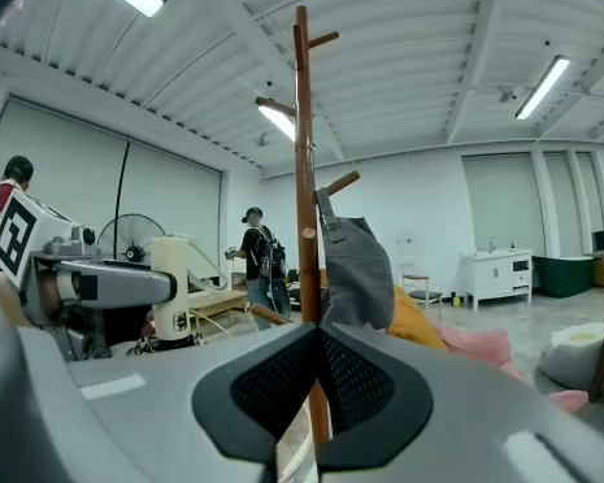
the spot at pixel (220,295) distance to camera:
2.64 meters
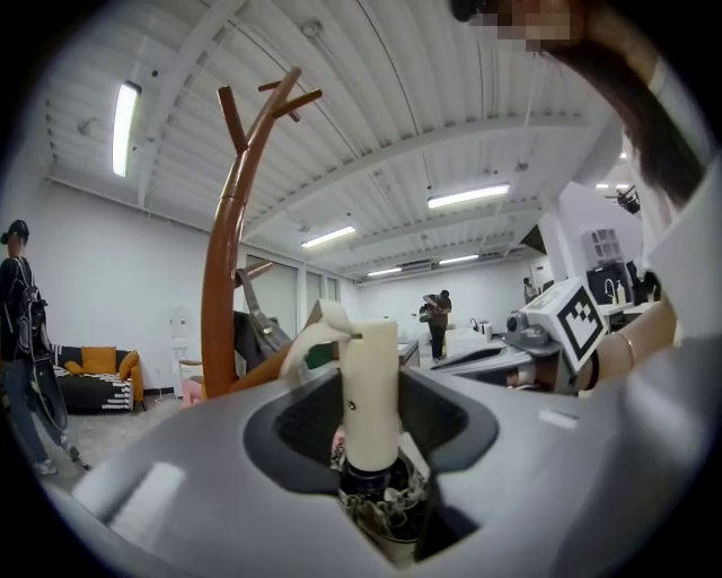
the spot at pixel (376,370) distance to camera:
0.09 meters
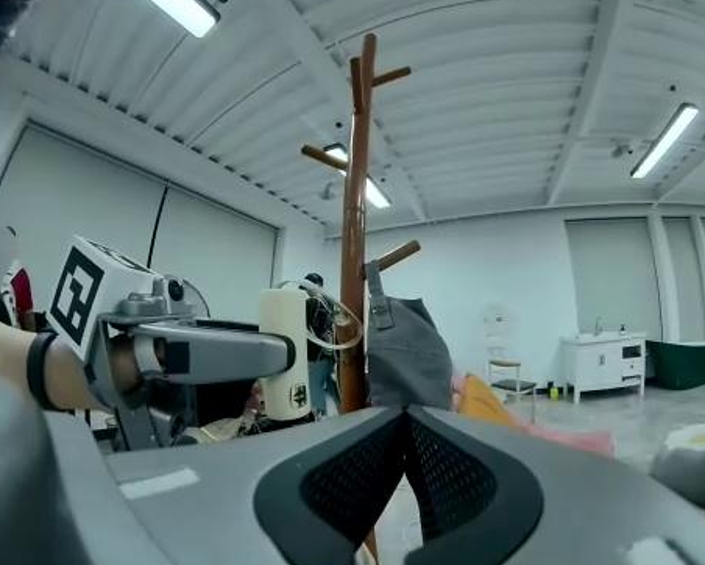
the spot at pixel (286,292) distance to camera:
0.17 meters
